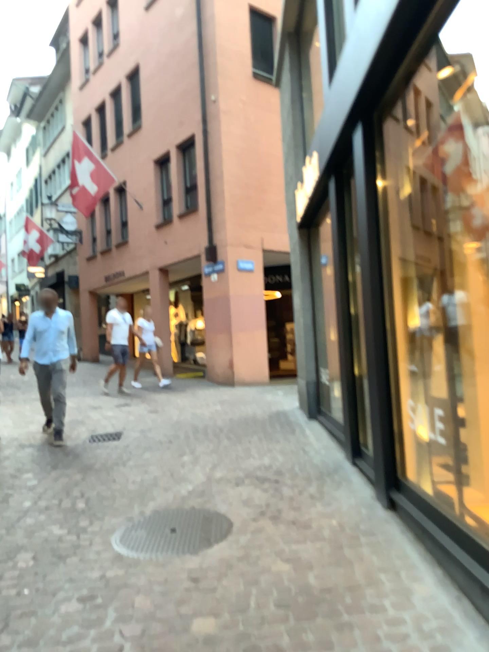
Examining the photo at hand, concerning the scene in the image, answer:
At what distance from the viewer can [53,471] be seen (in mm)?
4578

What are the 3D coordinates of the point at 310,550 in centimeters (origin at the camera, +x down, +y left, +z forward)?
(119, -35, 279)

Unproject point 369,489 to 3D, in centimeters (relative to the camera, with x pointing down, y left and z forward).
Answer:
(114, -84, 362)

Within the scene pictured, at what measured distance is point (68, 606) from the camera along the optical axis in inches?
94.3

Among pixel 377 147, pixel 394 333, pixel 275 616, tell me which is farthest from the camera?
pixel 377 147

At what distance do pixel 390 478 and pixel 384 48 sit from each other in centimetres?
245

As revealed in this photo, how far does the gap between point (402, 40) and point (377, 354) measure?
1765 millimetres

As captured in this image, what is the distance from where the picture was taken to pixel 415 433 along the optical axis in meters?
2.87

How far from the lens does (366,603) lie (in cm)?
225

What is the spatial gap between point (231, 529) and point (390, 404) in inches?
47.3

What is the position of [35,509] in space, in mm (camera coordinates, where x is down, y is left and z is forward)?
(1316, 1436, 3729)

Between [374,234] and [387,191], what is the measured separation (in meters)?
0.28

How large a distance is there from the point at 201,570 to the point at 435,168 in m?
2.78

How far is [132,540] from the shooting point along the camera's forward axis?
3057 mm

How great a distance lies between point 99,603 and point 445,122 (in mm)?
3394

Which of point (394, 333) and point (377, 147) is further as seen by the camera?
point (377, 147)

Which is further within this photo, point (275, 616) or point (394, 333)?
point (394, 333)

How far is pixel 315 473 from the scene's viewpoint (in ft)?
13.4

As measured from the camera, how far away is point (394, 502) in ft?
10.2

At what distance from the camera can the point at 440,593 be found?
2.29 metres

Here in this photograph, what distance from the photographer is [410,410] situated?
2883mm

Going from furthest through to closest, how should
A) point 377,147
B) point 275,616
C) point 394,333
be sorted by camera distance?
point 377,147
point 394,333
point 275,616
